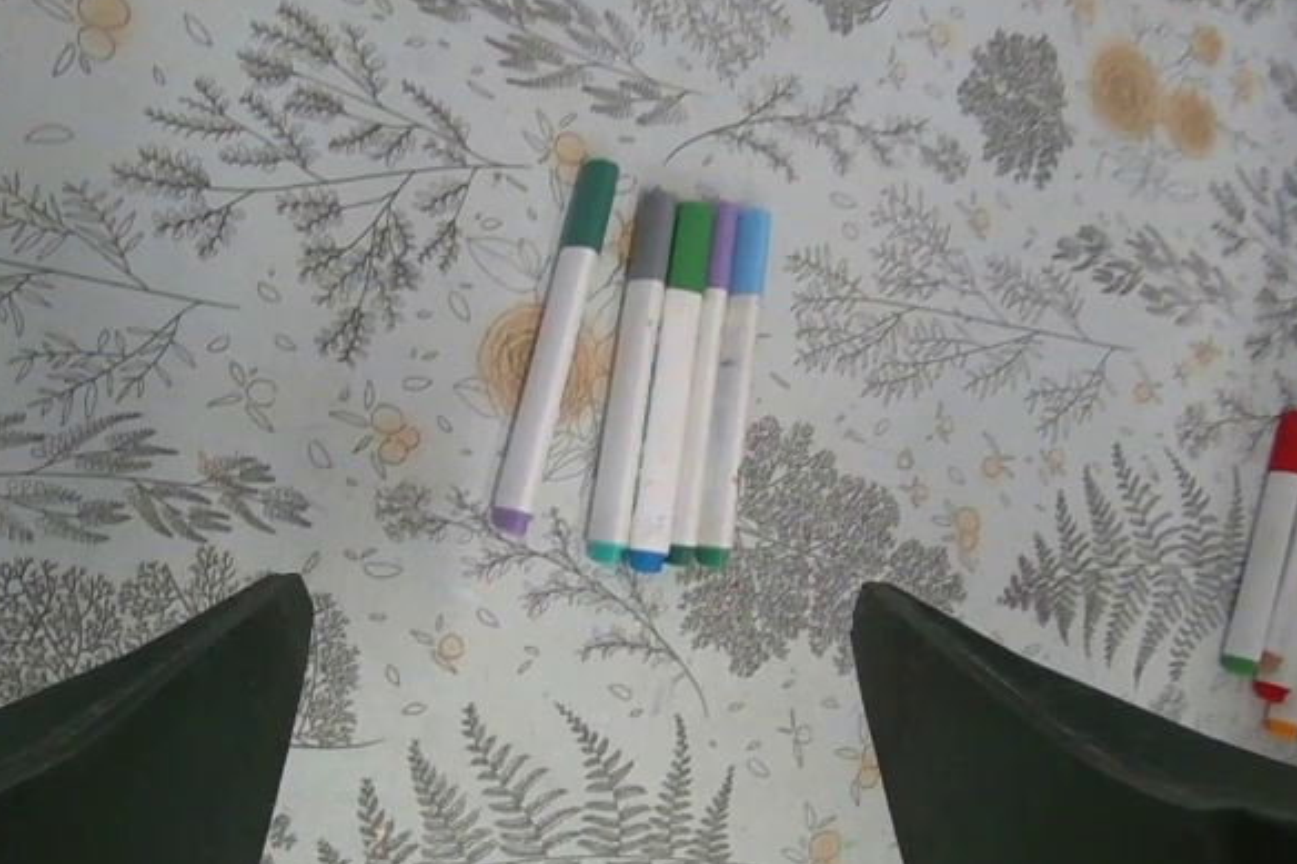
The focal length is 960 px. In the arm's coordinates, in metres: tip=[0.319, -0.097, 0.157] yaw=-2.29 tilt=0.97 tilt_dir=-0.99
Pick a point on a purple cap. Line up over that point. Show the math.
Purple cap: pixel (722, 212)
Going straight down, the gripper lands at: (410, 561)
Offset right in the picture ≈ 0.102 m
Offset up in the picture ≈ 0.116 m
Picture right, in the arm's axes = (cos(yaw), sin(yaw)) = (cos(-2.29), sin(-2.29)) = (-0.659, -0.752)
Picture up, in the arm's axes = (-sin(yaw), cos(yaw)) = (0.752, -0.659)
Move = offset right · picture right + offset up · picture up = 0.102 · (-0.659, -0.752) + 0.116 · (0.752, -0.659) = (0.020, -0.153) m
Target = tip + move = (0.319, -0.097) + (0.020, -0.153) = (0.339, -0.250) m
Length of the move = √(0.020² + (-0.153)²) = 0.154 m
Lined up already (within 0.02 m)? 0.154 ≥ 0.02, so no
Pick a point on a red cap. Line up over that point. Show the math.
Red cap: pixel (1291, 456)
Going straight down, the gripper lands at: (410, 561)
Offset right in the picture ≈ 0.392 m
Offset up in the picture ≈ 0.041 m
Picture right, in the arm's axes = (cos(yaw), sin(yaw)) = (cos(-2.29), sin(-2.29)) = (-0.659, -0.752)
Picture up, in the arm's axes = (-sin(yaw), cos(yaw)) = (0.752, -0.659)
Move = offset right · picture right + offset up · picture up = 0.392 · (-0.659, -0.752) + 0.041 · (0.752, -0.659) = (-0.227, -0.322) m
Target = tip + move = (0.319, -0.097) + (-0.227, -0.322) = (0.092, -0.419) m
Length of the move = √((-0.227)² + (-0.322)²) = 0.394 m
Lined up already (within 0.02 m)? 0.394 ≥ 0.02, so no
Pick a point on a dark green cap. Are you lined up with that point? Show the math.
Dark green cap: pixel (591, 201)
Going straight down, the gripper lands at: (410, 561)
Offset right in the picture ≈ 0.055 m
Offset up in the picture ≈ 0.115 m
Picture right, in the arm's axes = (cos(yaw), sin(yaw)) = (cos(-2.29), sin(-2.29)) = (-0.659, -0.752)
Picture up, in the arm's axes = (-sin(yaw), cos(yaw)) = (0.752, -0.659)
Move = offset right · picture right + offset up · picture up = 0.055 · (-0.659, -0.752) + 0.115 · (0.752, -0.659) = (0.050, -0.117) m
Target = tip + move = (0.319, -0.097) + (0.050, -0.117) = (0.369, -0.214) m
Length of the move = √(0.050² + (-0.117)²) = 0.127 m
Lined up (within 0.02 m)? 0.127 ≥ 0.02, so no
